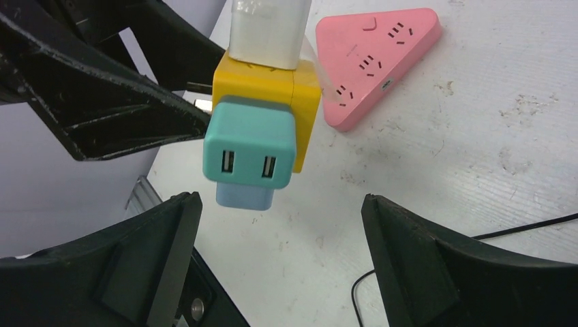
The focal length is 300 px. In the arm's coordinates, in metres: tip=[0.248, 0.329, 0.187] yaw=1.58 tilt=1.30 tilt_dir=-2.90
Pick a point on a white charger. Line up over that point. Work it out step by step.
White charger: at (270, 20)
Going straight down, the gripper lands at: (280, 199)
Error right in the image ≈ 0.011 m (as if seen from straight overhead; perspective puts the point's pixel left of the landing spot)
Error up in the image ≈ 0.092 m
Image right, in the arm's axes = (cos(yaw), sin(yaw)) = (cos(1.58), sin(1.58)) = (-0.009, 1.000)
Image up, in the arm's axes = (-sin(yaw), cos(yaw)) = (-1.000, -0.009)
Move = error right × image right + error up × image up = 0.011 × (-0.009, 1.000) + 0.092 × (-1.000, -0.009) = (-0.092, 0.010) m
Target = tip + move = (0.248, 0.329) + (-0.092, 0.010) = (0.156, 0.339) m
Length of the move = √((-0.092)² + 0.010²) = 0.093 m
Already lined up (within 0.02 m)? 0.093 ≥ 0.02, so no
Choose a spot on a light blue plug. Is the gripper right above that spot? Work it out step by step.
Light blue plug: at (249, 149)
Going straight down, the gripper lands at: (280, 199)
Error right in the image ≈ 0.011 m (as if seen from straight overhead; perspective puts the point's pixel left of the landing spot)
Error up in the image ≈ 0.014 m
Image right, in the arm's axes = (cos(yaw), sin(yaw)) = (cos(1.58), sin(1.58)) = (-0.009, 1.000)
Image up, in the arm's axes = (-sin(yaw), cos(yaw)) = (-1.000, -0.009)
Move = error right × image right + error up × image up = 0.011 × (-0.009, 1.000) + 0.014 × (-1.000, -0.009) = (-0.014, 0.011) m
Target = tip + move = (0.248, 0.329) + (-0.014, 0.011) = (0.234, 0.340) m
Length of the move = √((-0.014)² + 0.011²) = 0.018 m
Lined up (within 0.02 m)? 0.018 < 0.02, so yes
